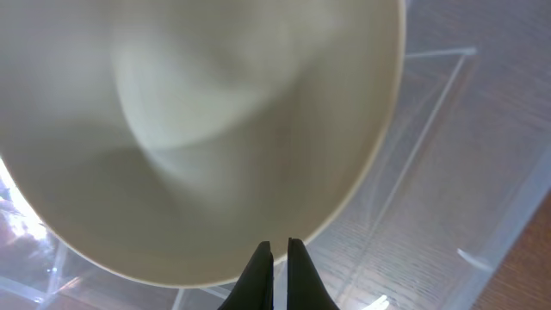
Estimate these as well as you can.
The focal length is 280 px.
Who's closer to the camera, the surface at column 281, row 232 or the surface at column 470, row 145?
the surface at column 281, row 232
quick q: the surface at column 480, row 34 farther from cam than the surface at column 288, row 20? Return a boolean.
true
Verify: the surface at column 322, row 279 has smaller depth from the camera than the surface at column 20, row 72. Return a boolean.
false
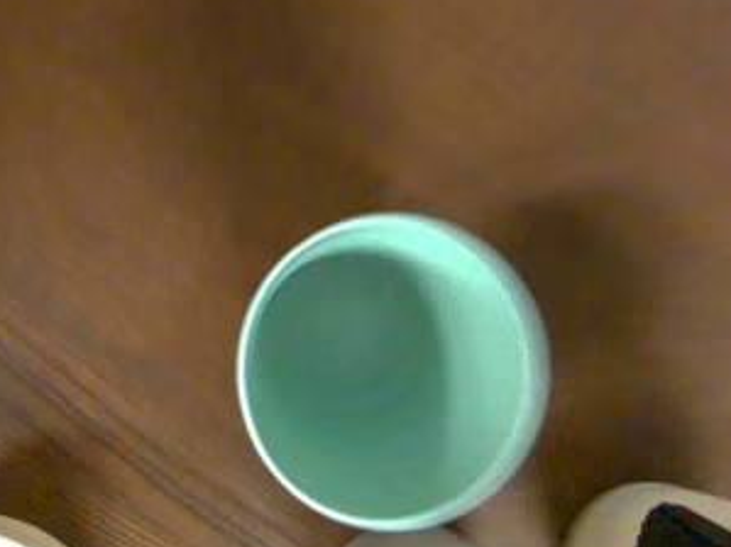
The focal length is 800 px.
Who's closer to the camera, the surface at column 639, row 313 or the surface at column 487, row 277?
the surface at column 487, row 277
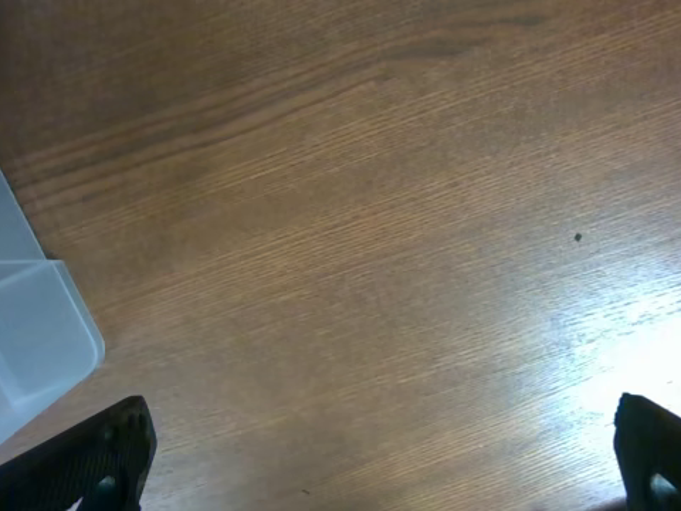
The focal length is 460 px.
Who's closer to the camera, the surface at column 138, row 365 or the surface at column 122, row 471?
the surface at column 122, row 471
